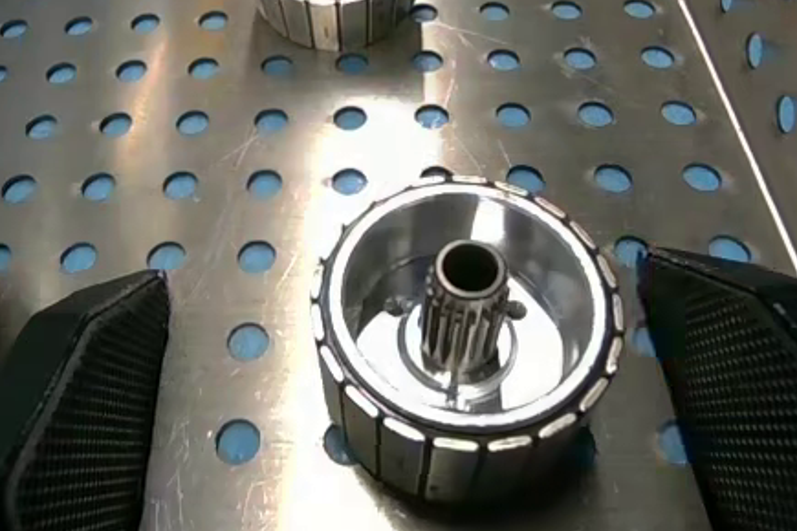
[request] is the round shiny metal roller at [469, 308] over 0.7 inches wide
[reply] Yes
[request] What's the camera depth reading for the round shiny metal roller at [469, 308]? I need it in inches. Digits only.
[reply] 3.4
